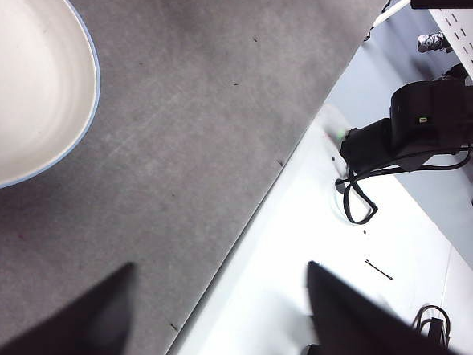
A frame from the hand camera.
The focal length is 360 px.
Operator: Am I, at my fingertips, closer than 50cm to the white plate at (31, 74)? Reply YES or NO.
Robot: YES.
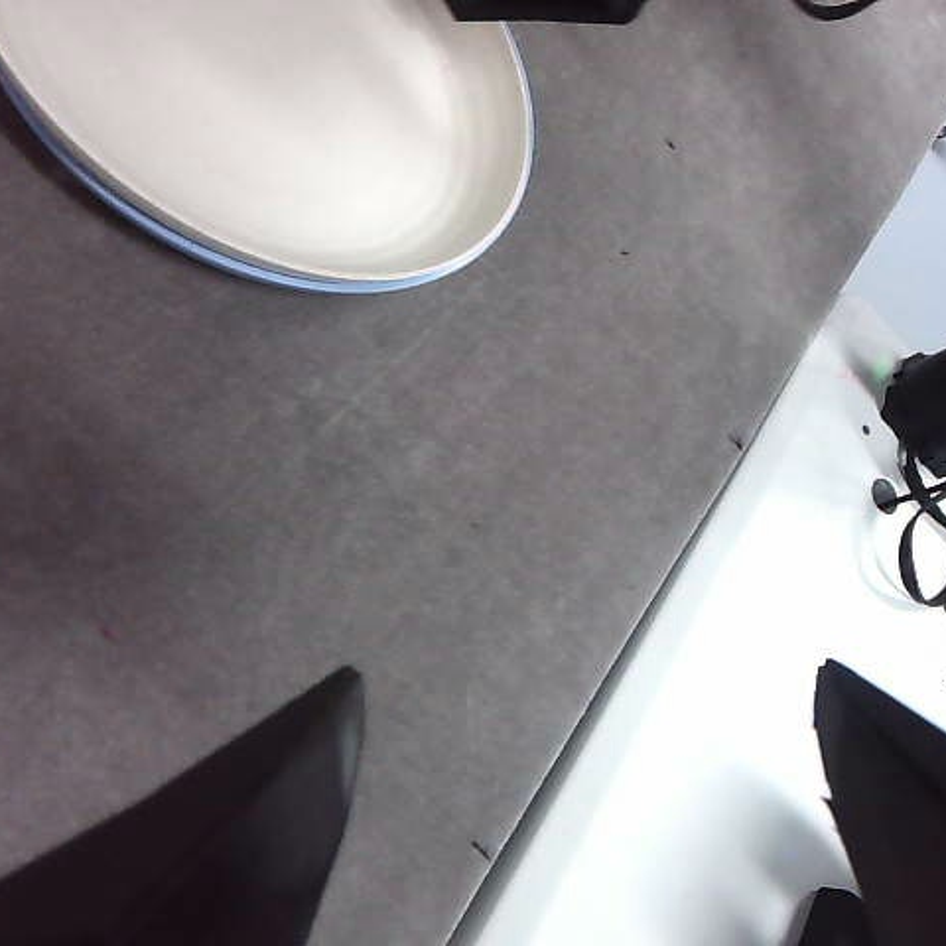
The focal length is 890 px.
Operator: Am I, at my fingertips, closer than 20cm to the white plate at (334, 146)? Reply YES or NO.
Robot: NO.
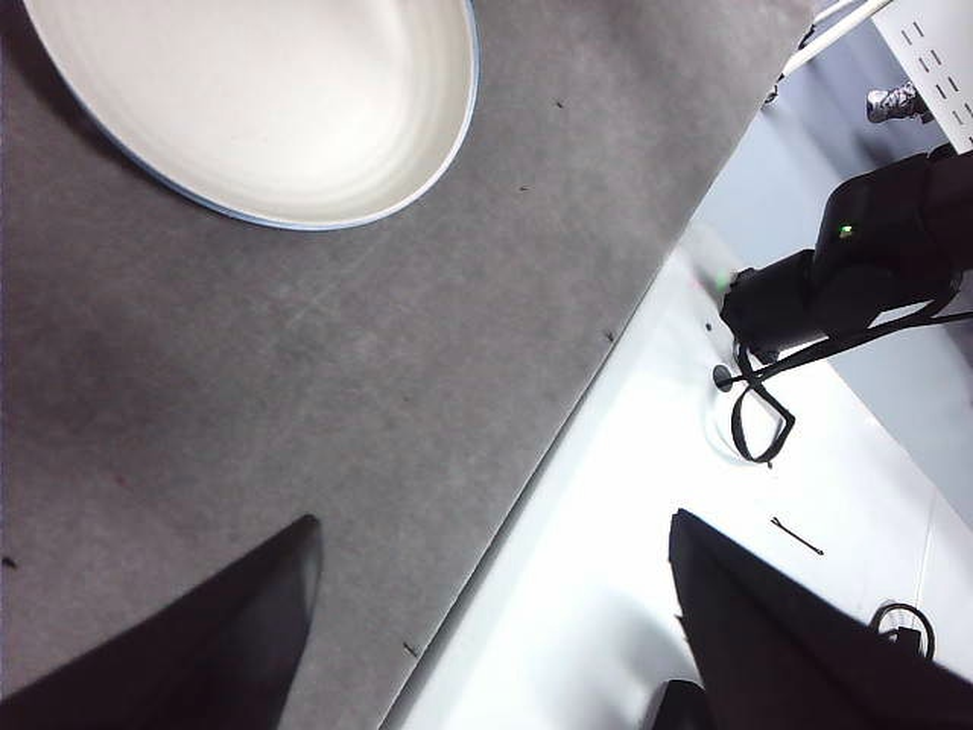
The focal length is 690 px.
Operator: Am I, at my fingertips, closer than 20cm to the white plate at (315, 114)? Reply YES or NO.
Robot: NO.
